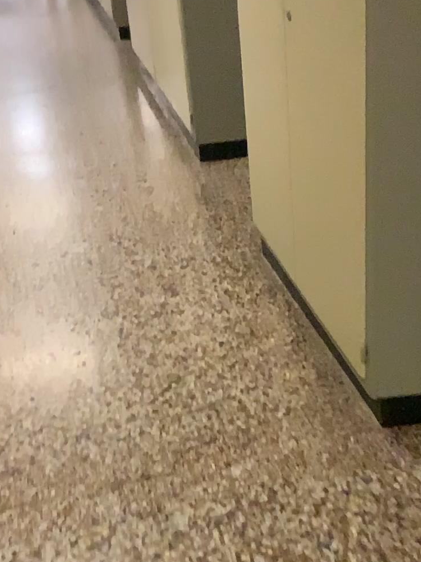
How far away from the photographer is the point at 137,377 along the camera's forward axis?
275 cm

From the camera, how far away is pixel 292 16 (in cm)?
243

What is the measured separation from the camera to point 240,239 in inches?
145

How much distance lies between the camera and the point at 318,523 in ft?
6.76

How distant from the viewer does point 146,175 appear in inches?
178

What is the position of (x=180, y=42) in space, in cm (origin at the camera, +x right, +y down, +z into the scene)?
(-14, -113, 447)

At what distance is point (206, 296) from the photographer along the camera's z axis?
3.23 m

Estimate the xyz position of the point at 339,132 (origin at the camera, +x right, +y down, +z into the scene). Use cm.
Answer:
(32, -36, 228)

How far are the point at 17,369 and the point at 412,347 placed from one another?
129cm

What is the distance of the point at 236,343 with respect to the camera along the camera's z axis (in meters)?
2.89

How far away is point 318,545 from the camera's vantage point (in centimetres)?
199

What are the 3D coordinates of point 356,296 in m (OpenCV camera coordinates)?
(0.36, 0.04, 2.28)

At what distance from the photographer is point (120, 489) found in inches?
89.0
